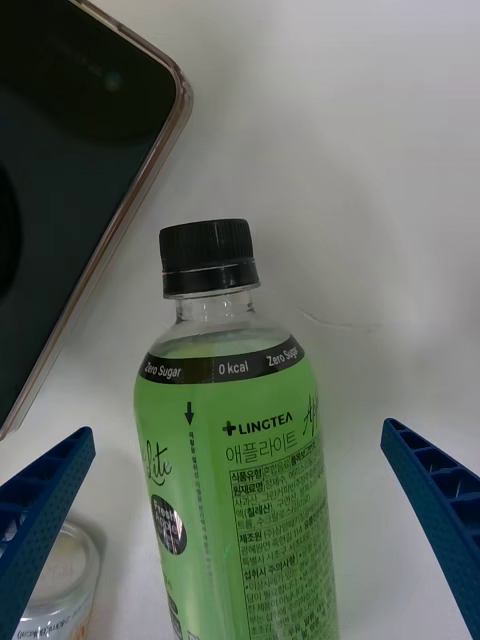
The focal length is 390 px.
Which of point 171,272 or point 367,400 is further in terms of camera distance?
point 367,400

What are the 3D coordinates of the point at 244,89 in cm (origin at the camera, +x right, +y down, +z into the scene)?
(0.2, -8.8, 14.9)

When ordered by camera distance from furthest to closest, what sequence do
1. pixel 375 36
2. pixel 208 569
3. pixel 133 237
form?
pixel 133 237 > pixel 375 36 > pixel 208 569

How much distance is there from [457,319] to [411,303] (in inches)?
0.70

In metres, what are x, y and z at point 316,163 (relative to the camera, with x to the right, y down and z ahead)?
(0.029, -0.060, 0.148)

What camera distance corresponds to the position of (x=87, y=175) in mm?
129

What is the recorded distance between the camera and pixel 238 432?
108 millimetres

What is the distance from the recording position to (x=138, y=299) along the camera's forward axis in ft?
0.57

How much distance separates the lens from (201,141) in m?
0.16

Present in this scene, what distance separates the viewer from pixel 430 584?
0.17 metres

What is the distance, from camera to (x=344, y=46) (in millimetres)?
139

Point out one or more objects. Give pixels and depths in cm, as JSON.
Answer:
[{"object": "bright green plastic bottle", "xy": [235, 479], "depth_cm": 11.0}, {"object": "black phone", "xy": [59, 171], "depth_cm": 13.0}, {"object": "black cap", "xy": [206, 257], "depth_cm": 11.7}]

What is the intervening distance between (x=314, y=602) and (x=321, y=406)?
6.9 centimetres

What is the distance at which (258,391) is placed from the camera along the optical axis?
110 mm

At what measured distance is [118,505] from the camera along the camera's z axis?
0.648 feet

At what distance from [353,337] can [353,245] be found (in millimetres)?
36

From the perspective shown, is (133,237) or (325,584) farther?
(133,237)

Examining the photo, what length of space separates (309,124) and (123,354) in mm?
124
